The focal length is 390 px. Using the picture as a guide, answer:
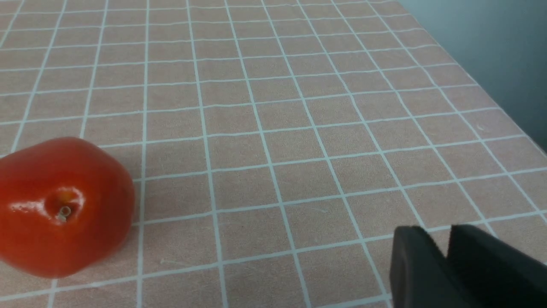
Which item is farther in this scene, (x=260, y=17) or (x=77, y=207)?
(x=260, y=17)

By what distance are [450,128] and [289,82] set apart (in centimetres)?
15.6

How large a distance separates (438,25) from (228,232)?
0.558 metres

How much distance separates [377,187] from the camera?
29.7 centimetres

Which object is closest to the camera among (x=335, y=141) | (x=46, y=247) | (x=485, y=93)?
(x=46, y=247)

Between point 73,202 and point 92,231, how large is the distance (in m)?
0.017

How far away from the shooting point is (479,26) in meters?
0.648

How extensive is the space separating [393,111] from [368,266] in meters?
0.168

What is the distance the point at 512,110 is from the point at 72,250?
837mm

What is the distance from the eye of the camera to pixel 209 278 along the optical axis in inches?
9.23

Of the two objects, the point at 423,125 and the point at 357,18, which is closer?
the point at 423,125

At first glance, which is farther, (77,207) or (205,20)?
(205,20)

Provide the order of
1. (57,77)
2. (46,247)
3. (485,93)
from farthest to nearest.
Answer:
(485,93), (57,77), (46,247)

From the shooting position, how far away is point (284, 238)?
25.9 centimetres

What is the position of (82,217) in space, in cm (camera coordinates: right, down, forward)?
(-9.6, 2.7, 18.7)

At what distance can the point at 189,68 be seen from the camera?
0.385 metres

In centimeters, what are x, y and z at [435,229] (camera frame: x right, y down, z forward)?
(11.0, 4.9, 27.7)

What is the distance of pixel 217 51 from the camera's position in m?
0.410

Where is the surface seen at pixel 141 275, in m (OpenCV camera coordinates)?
(-0.083, 0.068, 0.231)

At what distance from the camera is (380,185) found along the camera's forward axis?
0.299 m

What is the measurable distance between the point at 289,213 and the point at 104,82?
0.720 feet

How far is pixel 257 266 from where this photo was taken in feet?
0.797

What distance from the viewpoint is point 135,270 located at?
23.3 centimetres
